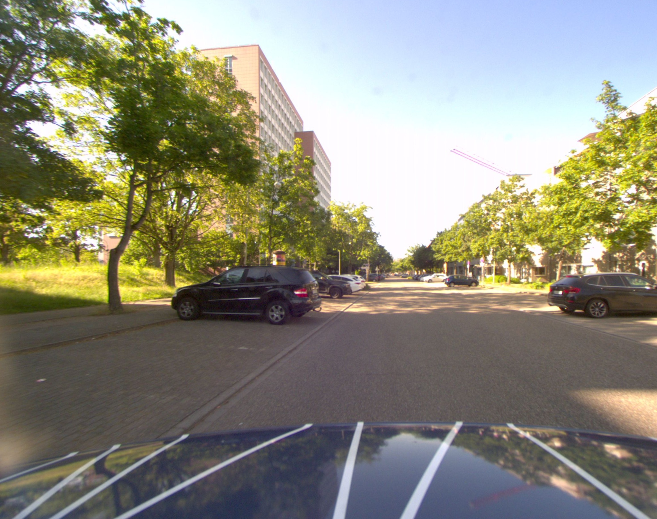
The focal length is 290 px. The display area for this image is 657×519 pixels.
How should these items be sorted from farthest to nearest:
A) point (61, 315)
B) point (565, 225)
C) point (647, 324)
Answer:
point (565, 225)
point (61, 315)
point (647, 324)

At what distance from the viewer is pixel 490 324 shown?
8.76 metres

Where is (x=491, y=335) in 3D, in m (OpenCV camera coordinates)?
(4.35, 2.01, 7.18)

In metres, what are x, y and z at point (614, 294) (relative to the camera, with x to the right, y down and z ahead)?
(9.36, 1.12, 8.43)

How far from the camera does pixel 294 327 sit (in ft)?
29.6

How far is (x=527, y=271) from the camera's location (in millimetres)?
36071

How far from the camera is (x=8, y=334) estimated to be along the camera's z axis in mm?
7922

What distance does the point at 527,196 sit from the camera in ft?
94.9

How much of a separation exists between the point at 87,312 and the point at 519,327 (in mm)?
15142

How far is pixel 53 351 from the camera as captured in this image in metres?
6.24

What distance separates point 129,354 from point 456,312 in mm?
10906

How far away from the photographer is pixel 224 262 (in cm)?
5511

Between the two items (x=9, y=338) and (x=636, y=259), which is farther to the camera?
(x=636, y=259)

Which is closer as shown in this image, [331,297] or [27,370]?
[27,370]

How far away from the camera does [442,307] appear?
13550 mm

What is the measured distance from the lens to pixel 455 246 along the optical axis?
4655cm

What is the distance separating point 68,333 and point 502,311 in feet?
48.0

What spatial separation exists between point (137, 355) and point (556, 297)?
12556mm

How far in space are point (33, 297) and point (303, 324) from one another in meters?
12.1

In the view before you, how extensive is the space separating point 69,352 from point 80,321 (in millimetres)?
3944

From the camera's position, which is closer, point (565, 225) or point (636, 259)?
point (565, 225)

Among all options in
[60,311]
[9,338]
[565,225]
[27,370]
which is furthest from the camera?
[565,225]

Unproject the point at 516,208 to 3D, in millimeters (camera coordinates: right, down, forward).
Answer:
(18578, -4989, 26997)
